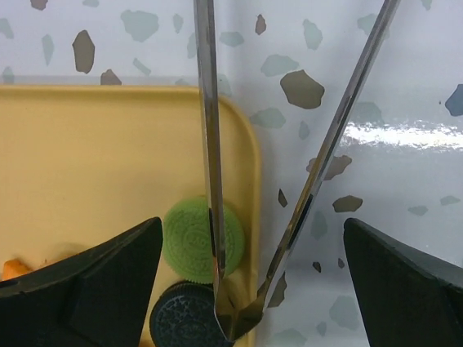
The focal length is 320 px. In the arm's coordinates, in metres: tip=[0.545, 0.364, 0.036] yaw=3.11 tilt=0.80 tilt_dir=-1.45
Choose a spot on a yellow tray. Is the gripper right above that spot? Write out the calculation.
Yellow tray: pixel (88, 162)
Where the gripper would land: (254, 223)
Offset right in the image ≈ -0.089 m
Offset up in the image ≈ 0.029 m
Image right, in the arm's axes = (cos(yaw), sin(yaw)) = (cos(3.11), sin(3.11)) = (-1.000, 0.032)
Image up, in the arm's axes = (-sin(yaw), cos(yaw)) = (-0.032, -1.000)
Move = offset right × image right + offset up × image up = -0.089 × (-1.000, 0.032) + 0.029 × (-0.032, -1.000) = (0.088, -0.032) m
Goal = tip + move = (0.545, 0.364) + (0.088, -0.032) = (0.633, 0.332) m
Length of the move = √(0.088² + (-0.032)²) = 0.094 m
Lined up (within 0.02 m)? 0.094 ≥ 0.02, so no
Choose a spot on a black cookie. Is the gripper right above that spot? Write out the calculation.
Black cookie: pixel (188, 337)
Where the gripper would land: (254, 223)
Offset right in the image ≈ -0.033 m
Offset up in the image ≈ -0.058 m
Image right, in the arm's axes = (cos(yaw), sin(yaw)) = (cos(3.11), sin(3.11)) = (-1.000, 0.032)
Image up, in the arm's axes = (-sin(yaw), cos(yaw)) = (-0.032, -1.000)
Move = offset right × image right + offset up × image up = -0.033 × (-1.000, 0.032) + (-0.058) × (-0.032, -1.000) = (0.035, 0.057) m
Goal = tip + move = (0.545, 0.364) + (0.035, 0.057) = (0.580, 0.421) m
Length of the move = √(0.035² + 0.057²) = 0.067 m
Lined up (within 0.02 m)? 0.067 ≥ 0.02, so no
